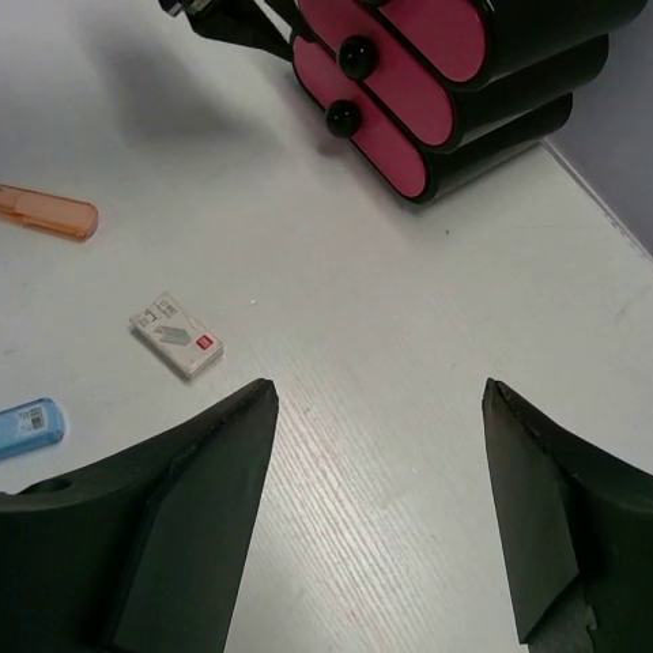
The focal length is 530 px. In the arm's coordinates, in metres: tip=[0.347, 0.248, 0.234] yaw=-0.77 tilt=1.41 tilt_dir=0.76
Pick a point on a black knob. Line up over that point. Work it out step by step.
Black knob: pixel (357, 53)
Going straight down, the gripper lands at: (298, 524)
Gap right in the image ≈ -0.002 m
Gap up in the image ≈ 0.313 m
Image right, in the arm's axes = (cos(yaw), sin(yaw)) = (cos(-0.77), sin(-0.77)) = (0.718, -0.696)
Image up, in the arm's axes = (-sin(yaw), cos(yaw)) = (0.696, 0.718)
Move = gap right × image right + gap up × image up = -0.002 × (0.718, -0.696) + 0.313 × (0.696, 0.718) = (0.216, 0.226) m
Target = tip + move = (0.347, 0.248) + (0.216, 0.226) = (0.563, 0.474) m
Length of the move = √(0.216² + 0.226²) = 0.313 m
Lined up before moving (within 0.02 m)? 0.313 ≥ 0.02, so no
